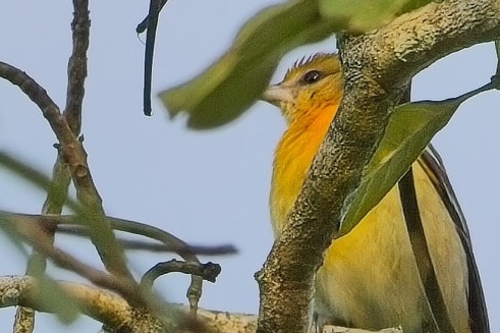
| measured depth of the green leaf at column 247, row 63 | 0.621m |
| camera-to-surface at column 311, row 28 distance | 0.620m |
| the surface at column 229, row 113 depth value | 0.620m |
| more distant: the surface at column 349, row 145 or the surface at column 350, row 6 | the surface at column 349, row 145 |
| the surface at column 350, row 6 to the green leaf at column 247, row 63 dist | 0.044m |
